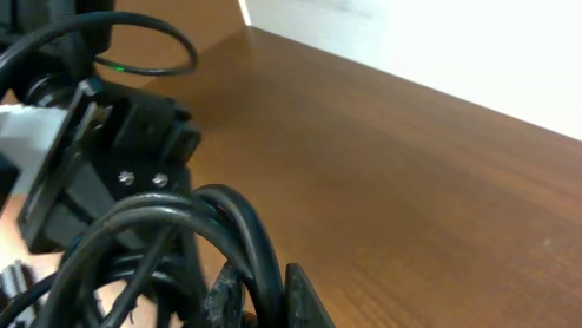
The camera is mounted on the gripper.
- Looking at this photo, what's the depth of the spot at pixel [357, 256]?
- ~522 millimeters
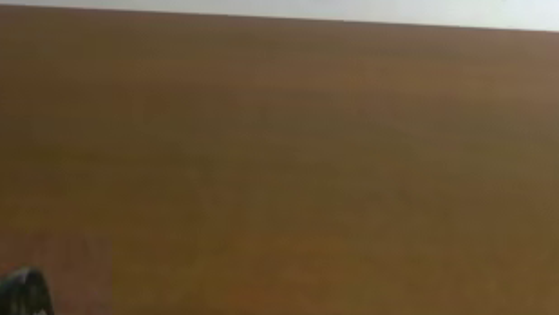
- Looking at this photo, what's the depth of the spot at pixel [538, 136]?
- ~431 millimeters
